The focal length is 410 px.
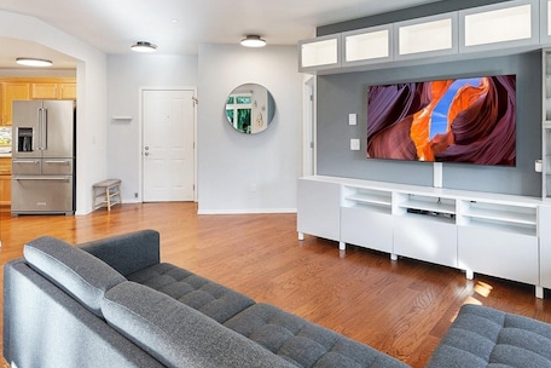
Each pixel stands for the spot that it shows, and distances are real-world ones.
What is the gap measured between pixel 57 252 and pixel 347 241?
314 centimetres

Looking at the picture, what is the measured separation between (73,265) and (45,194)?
569cm

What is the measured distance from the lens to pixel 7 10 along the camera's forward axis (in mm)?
4686

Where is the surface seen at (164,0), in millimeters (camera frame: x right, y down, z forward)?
(-1149, -1895, 4339)

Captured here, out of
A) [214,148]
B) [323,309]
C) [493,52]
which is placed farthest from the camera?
[214,148]

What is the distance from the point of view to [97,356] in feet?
3.74

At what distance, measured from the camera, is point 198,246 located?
453 cm

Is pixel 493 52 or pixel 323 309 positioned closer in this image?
pixel 323 309

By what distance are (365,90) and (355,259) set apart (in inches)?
75.9

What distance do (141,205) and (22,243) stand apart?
2.71 metres

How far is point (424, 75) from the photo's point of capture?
4.13m

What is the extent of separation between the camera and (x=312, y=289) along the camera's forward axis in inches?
127

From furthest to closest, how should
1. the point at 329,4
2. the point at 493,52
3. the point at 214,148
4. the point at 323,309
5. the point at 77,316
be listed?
the point at 214,148
the point at 329,4
the point at 493,52
the point at 323,309
the point at 77,316

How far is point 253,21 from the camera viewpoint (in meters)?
5.06

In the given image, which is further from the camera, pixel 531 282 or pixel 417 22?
pixel 417 22

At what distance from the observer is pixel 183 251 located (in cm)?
434

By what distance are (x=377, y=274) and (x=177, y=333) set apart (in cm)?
287

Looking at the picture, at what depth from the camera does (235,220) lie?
5885 millimetres

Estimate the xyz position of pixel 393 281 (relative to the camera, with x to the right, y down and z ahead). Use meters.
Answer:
(1.00, 0.83, 3.42)

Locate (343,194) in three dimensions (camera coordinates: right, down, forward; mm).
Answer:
(733, 114, 4368)

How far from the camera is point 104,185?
671 cm

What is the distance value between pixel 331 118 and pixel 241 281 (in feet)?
8.09

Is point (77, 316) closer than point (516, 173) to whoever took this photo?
Yes
